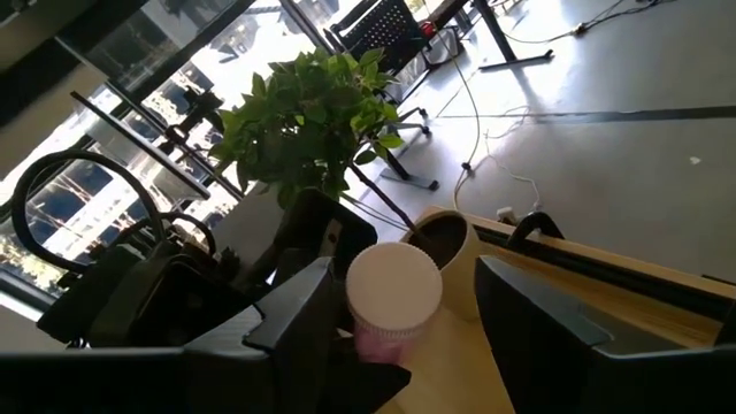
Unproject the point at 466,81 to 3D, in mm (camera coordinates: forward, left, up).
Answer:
(3371, -824, 1147)

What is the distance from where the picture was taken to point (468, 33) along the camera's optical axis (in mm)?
4074

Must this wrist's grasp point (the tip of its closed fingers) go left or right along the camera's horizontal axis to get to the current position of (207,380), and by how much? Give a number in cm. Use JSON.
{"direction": "left", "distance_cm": 2.8}

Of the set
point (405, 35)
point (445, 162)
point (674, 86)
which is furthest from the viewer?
point (445, 162)

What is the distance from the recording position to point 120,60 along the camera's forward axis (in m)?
2.667

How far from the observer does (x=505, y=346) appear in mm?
87

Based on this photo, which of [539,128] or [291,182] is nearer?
[291,182]

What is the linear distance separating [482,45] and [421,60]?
2.206 ft

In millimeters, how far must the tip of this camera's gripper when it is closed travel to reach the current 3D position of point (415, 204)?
2422

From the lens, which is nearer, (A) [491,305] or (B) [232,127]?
(A) [491,305]

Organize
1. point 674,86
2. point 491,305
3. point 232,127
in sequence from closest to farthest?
point 491,305 → point 232,127 → point 674,86

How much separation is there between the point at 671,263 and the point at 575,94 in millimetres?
1315

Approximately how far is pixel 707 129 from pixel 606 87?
2.261 ft

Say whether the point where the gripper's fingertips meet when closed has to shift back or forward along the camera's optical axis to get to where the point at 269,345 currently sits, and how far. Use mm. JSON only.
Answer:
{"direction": "back", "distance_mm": 51}

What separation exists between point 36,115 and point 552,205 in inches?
126.08

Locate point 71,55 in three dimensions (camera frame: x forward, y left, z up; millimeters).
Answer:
(2475, 2042, 1020)

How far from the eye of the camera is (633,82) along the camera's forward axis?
1990mm

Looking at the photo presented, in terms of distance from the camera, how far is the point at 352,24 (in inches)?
82.23

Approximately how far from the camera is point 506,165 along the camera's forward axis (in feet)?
7.198

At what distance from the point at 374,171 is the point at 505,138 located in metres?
1.213

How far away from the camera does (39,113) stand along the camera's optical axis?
7.985 feet

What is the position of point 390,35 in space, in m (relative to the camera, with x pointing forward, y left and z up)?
(2.143, -0.086, 0.996)

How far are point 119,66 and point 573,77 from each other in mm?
3144

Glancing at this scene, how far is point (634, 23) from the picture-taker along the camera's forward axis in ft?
7.735

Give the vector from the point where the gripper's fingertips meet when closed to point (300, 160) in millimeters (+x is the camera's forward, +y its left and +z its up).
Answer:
(273, 87, 67)

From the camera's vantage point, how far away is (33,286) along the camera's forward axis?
9.424ft

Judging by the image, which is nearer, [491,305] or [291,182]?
[491,305]
